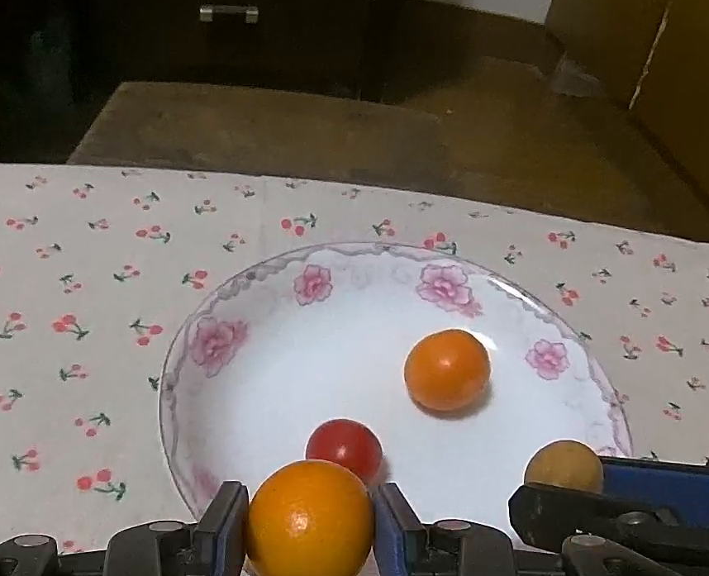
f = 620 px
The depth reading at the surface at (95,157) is 40.1 cm.
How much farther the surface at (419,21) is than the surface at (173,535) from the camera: 127.1 cm.
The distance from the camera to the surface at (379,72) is 105.3 cm.
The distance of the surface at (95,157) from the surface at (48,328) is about 17.6 cm.
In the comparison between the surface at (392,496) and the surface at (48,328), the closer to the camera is the surface at (392,496).
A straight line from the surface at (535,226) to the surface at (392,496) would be 28.1 cm long.
